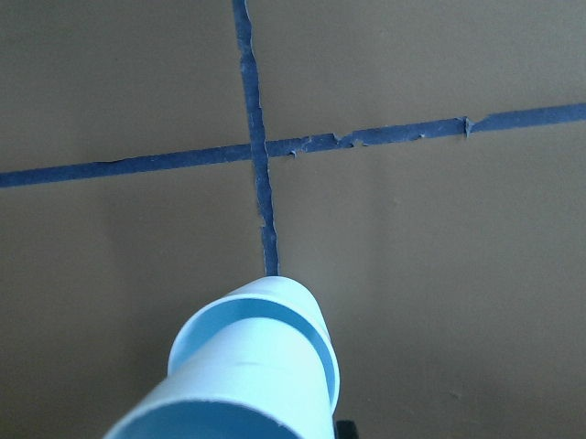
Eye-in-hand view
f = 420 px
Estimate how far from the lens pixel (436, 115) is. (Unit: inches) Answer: About 9.9 inches.
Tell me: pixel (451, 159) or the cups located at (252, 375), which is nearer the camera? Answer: The cups located at (252, 375).
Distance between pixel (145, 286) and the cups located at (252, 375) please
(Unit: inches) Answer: About 7.2 inches.
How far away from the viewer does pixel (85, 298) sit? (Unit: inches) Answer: About 11.1 inches.
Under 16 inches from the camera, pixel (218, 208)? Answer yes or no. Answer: Yes.
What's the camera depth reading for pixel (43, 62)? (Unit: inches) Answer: About 10.6 inches.
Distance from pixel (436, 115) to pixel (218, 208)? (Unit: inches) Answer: About 5.7 inches.
